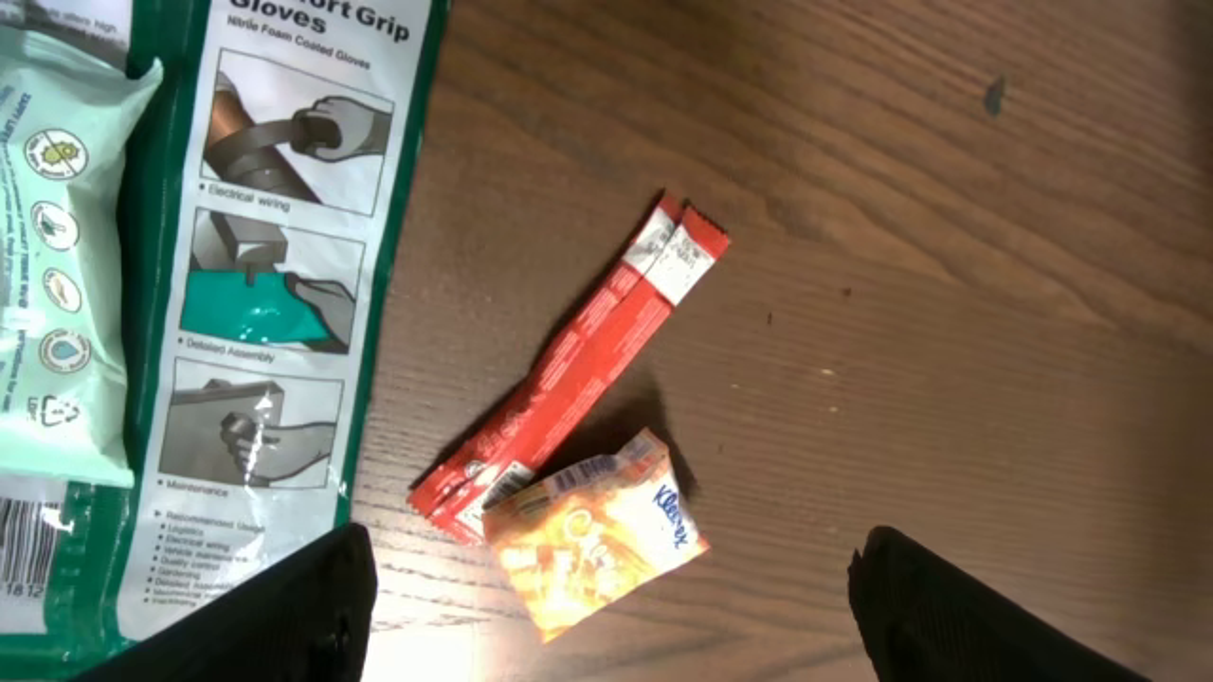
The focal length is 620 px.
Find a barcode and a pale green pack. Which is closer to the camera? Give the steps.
Barcode: at (27, 533), depth ≈ 19.0 cm
Pale green pack: at (72, 105), depth ≈ 15.6 cm
Compare the depths: 15.6 < 19.0
Closer: pale green pack
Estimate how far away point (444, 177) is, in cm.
21.7
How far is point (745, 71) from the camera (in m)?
0.239
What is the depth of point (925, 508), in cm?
29.9
